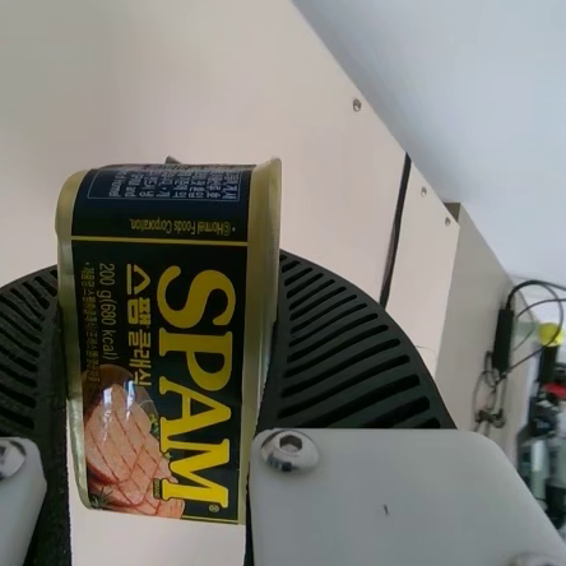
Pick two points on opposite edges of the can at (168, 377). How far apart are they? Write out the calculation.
Real size ≈ 8.4 cm
Edge pixels: (168, 163), (168, 516)
Size in pixels = 516 − 163 = 353 px
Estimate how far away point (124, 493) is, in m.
0.12
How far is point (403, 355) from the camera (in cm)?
9.2
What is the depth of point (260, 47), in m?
0.44
